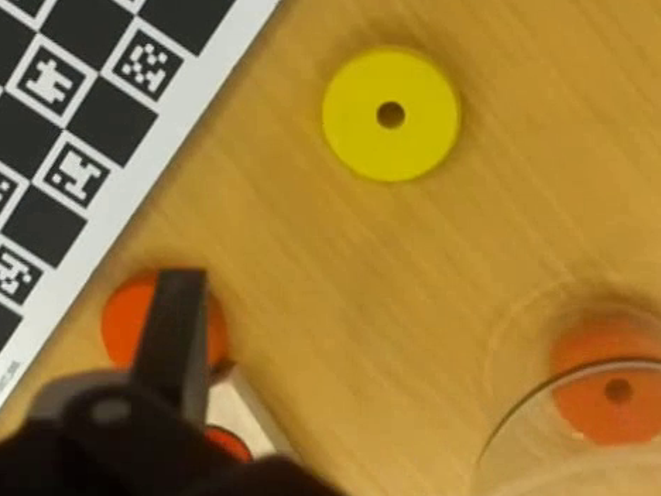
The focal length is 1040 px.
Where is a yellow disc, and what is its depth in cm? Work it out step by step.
Position in the image: (393, 103)
Edges: (342, 67), (438, 163)
Size in pixels = √((438 − 342)² + (163 − 67)²) = 136 px
True size ≈ 3.6 cm
Distance from the camera = focal length × true size ÷ size in pixels = 1040 × 3.6 ÷ 136 = 27.5 cm
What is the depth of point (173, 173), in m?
0.301
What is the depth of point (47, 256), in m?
0.308
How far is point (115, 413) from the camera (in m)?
0.114
